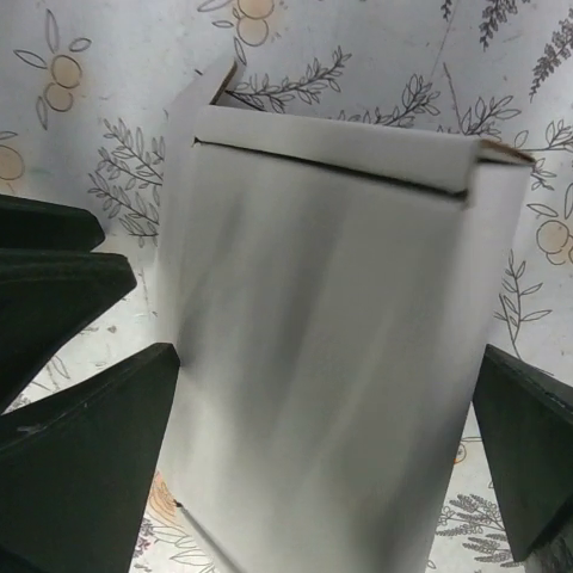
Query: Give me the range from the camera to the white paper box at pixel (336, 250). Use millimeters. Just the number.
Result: 107
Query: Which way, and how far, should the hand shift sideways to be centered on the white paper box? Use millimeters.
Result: right by 3
